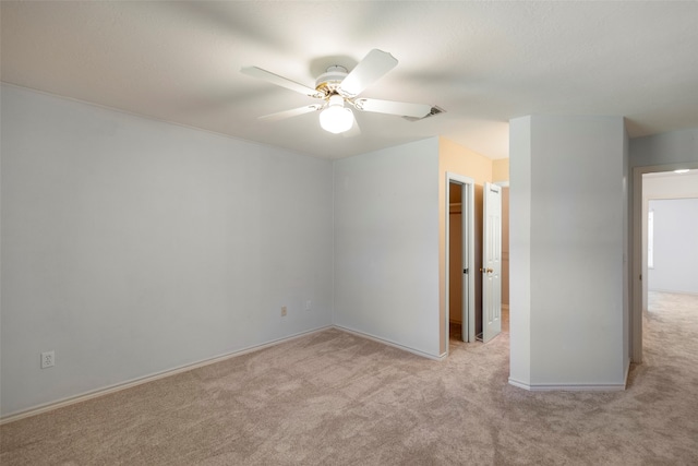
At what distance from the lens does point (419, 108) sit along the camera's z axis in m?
1.89

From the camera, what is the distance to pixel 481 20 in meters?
1.51

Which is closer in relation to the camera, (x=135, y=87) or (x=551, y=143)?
(x=135, y=87)

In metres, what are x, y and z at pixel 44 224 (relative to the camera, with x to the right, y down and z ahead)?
(-2.31, -0.07, 2.40)

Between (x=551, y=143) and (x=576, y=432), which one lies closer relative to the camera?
(x=576, y=432)

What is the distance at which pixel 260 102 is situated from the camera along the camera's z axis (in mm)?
2514

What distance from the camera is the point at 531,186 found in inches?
111

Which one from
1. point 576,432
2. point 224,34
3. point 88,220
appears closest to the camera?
point 224,34

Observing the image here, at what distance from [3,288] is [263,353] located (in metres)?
2.21

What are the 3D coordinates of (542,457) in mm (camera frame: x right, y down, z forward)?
(1174, 1363, 1922)

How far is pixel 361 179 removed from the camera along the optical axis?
423cm

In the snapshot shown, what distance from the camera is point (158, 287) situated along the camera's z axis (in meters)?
2.98

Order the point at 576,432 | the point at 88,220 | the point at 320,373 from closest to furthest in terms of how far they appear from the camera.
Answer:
the point at 576,432 → the point at 88,220 → the point at 320,373

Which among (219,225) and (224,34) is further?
(219,225)

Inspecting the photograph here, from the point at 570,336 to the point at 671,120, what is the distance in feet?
7.11

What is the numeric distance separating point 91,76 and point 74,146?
0.71 metres

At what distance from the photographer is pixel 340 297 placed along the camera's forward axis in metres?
4.51

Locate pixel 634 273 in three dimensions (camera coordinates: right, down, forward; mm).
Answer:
(3030, 429, 3367)

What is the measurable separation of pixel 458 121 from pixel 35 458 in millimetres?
3915

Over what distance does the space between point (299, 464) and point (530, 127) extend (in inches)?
123

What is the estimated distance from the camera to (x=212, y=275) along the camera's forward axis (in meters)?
3.32

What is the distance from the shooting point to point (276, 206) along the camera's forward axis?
3910 mm

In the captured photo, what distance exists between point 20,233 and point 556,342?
14.3ft
